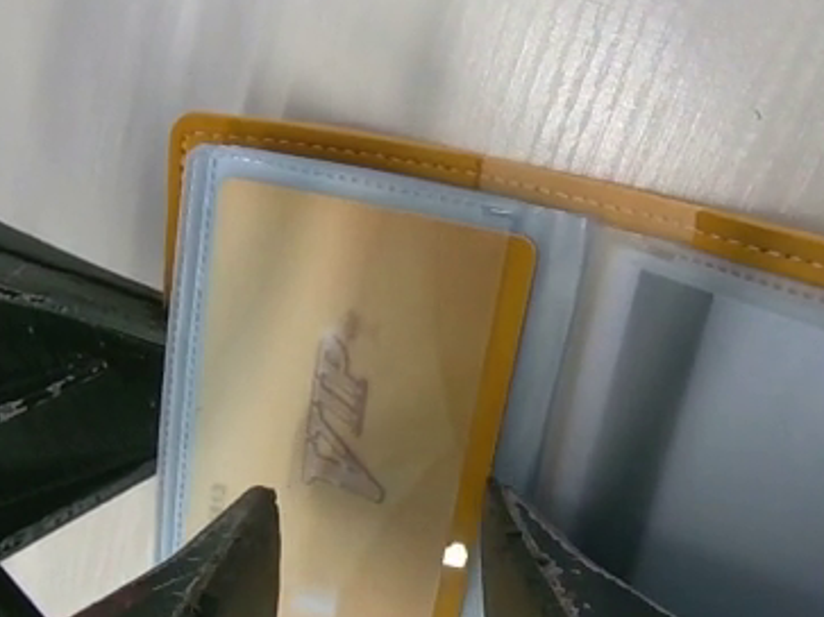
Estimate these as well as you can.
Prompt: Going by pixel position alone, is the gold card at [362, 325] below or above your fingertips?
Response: Above.

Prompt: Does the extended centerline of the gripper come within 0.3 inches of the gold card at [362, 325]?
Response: No.

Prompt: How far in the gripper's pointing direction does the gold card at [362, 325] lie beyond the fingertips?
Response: 0.9 inches.

